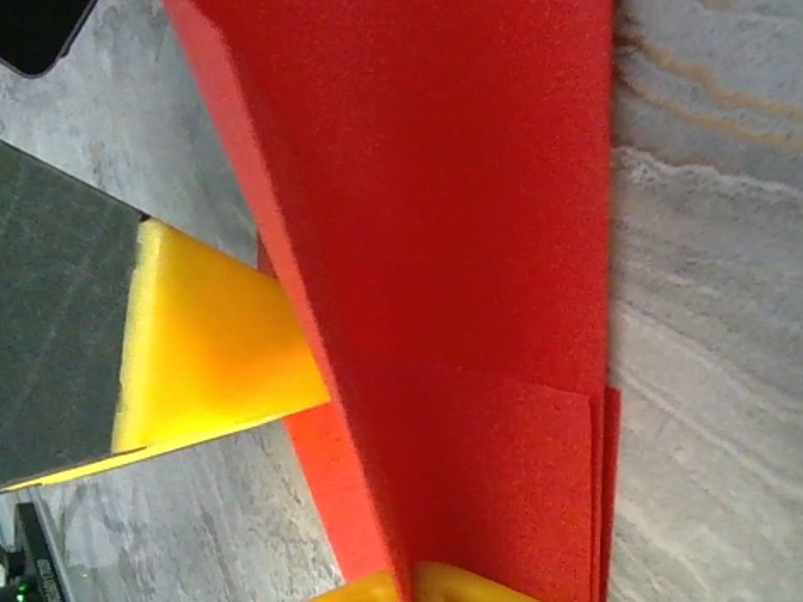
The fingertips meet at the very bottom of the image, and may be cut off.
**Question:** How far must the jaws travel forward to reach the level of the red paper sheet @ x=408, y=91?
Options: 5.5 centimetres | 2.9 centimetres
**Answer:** 2.9 centimetres

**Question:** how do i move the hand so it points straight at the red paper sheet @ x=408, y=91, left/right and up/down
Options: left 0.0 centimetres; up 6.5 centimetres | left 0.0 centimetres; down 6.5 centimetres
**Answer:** left 0.0 centimetres; up 6.5 centimetres

